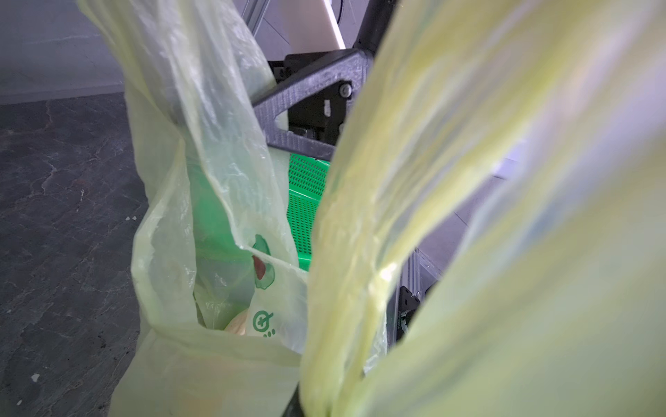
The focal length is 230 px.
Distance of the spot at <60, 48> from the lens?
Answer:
33.8 centimeters
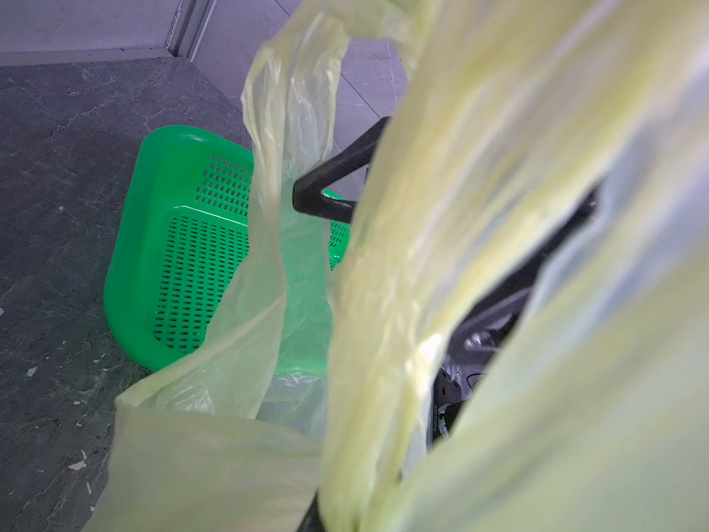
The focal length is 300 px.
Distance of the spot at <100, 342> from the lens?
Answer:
27.1 centimeters
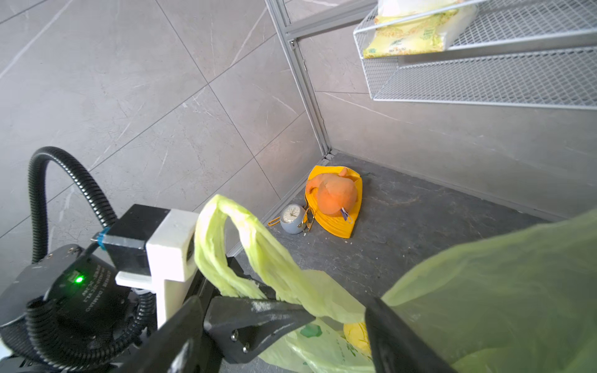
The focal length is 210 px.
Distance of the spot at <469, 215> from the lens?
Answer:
47.4 centimeters
